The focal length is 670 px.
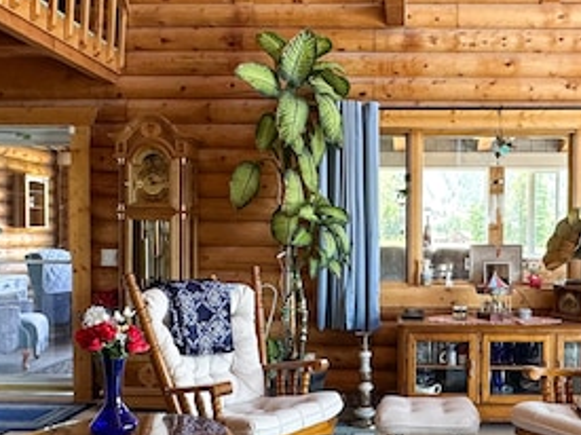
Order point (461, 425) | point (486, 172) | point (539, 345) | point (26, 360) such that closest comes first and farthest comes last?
point (461, 425) → point (539, 345) → point (486, 172) → point (26, 360)

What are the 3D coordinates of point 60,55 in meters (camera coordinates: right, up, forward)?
(-1.43, 1.01, 4.69)

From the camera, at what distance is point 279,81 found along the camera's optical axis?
458 cm

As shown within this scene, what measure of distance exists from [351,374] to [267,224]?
133 centimetres

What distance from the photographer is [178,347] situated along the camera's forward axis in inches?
139

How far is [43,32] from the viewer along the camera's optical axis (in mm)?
4426

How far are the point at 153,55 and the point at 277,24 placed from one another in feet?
3.21

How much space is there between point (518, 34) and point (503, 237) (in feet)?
5.05

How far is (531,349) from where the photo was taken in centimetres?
436

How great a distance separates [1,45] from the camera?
548cm

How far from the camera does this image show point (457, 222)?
5190 millimetres

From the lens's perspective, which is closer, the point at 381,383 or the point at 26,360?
the point at 381,383

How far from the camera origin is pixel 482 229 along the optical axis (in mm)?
5161

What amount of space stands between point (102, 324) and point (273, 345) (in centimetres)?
228

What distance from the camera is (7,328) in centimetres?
729

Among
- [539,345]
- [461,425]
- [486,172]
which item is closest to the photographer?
[461,425]

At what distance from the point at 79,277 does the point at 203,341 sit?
2119 millimetres

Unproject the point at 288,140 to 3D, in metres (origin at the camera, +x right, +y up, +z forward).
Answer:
(0.01, 0.49, 4.46)

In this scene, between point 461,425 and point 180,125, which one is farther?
point 180,125

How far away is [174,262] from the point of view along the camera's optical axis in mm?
4948

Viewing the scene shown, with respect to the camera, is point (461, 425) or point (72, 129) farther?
point (72, 129)

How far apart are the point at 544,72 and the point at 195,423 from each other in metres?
3.76

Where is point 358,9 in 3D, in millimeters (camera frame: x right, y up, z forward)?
(535, 1545, 5149)
